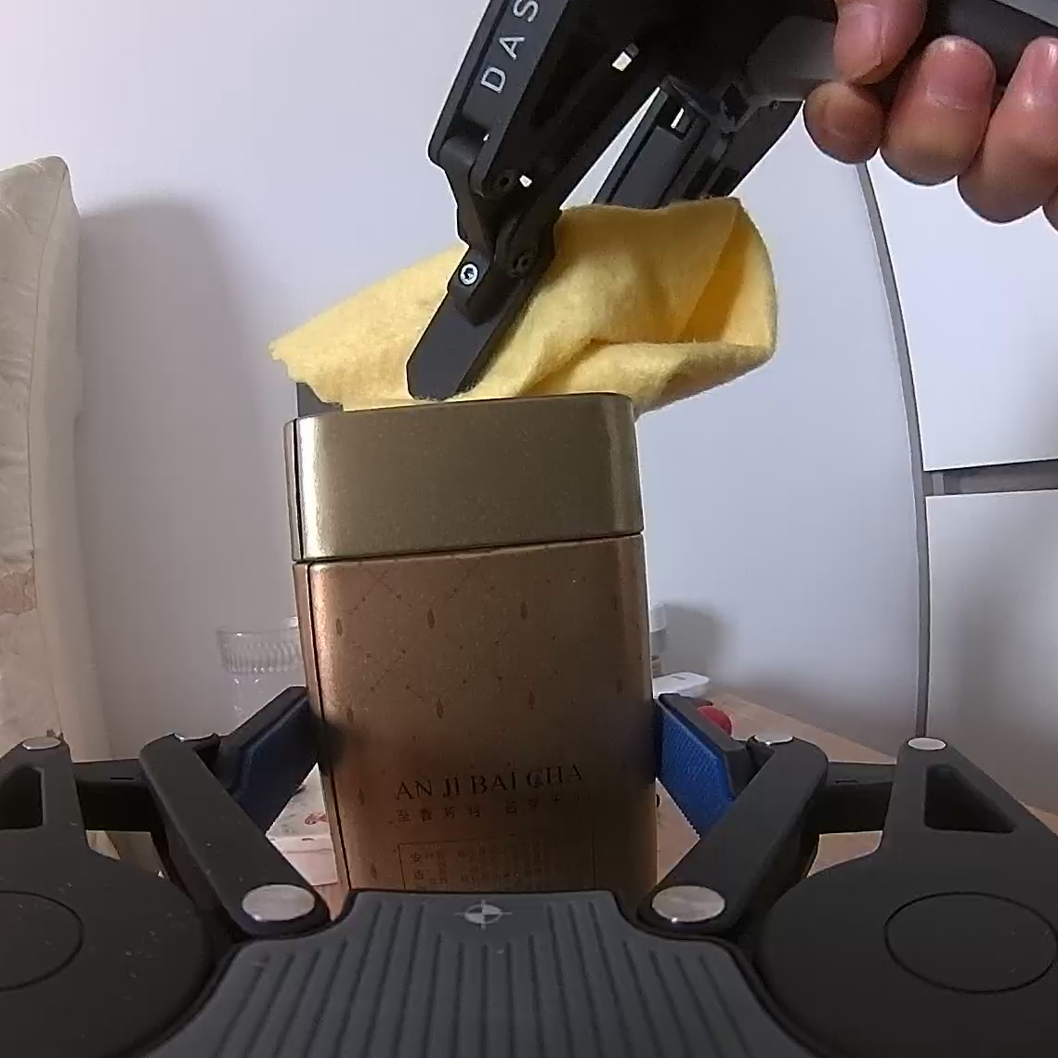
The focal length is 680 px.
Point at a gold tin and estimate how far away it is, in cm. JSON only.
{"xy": [466, 542], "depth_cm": 12.1}
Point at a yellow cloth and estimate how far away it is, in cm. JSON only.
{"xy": [652, 307], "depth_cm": 15.1}
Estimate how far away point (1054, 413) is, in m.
0.438
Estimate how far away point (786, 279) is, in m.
0.598
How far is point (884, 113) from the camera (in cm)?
11.7
